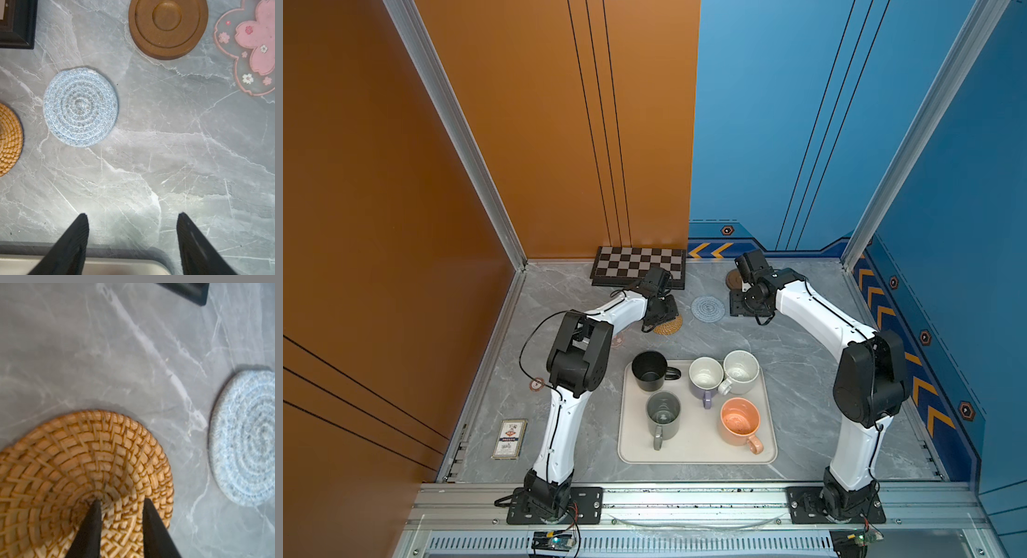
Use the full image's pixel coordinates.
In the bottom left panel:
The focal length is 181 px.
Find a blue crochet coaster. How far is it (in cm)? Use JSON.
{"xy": [253, 438], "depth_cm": 14.4}
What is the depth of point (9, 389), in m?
0.083
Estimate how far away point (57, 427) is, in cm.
8.9
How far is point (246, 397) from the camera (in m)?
0.139
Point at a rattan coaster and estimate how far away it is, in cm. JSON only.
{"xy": [51, 471], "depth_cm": 8.7}
